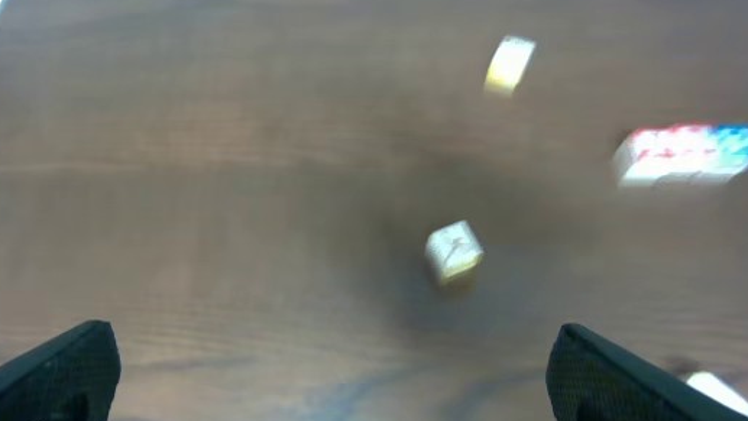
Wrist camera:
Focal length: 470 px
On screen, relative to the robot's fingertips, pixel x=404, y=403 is lower.
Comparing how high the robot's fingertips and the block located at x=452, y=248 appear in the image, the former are lower.
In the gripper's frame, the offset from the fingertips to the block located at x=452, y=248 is 10 centimeters to the right, 14 centimeters down and 24 centimeters forward.
